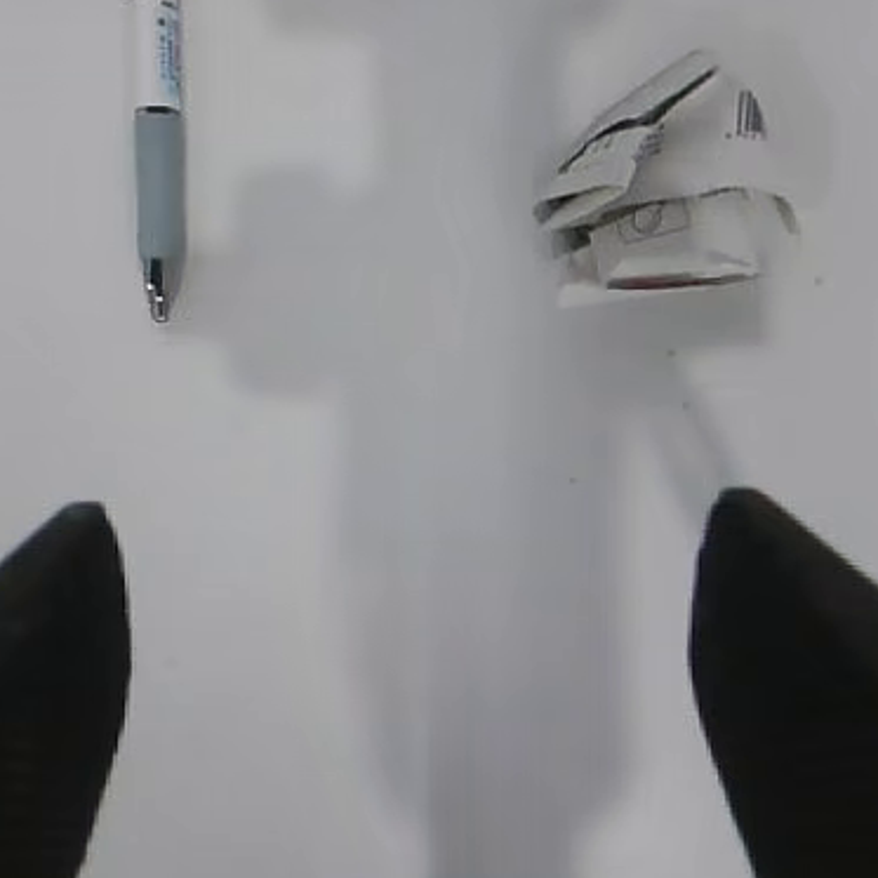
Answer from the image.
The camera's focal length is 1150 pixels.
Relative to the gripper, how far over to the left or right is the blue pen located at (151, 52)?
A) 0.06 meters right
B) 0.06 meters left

B

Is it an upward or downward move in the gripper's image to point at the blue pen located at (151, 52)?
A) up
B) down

A

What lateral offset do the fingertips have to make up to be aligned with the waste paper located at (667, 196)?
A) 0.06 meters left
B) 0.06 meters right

B

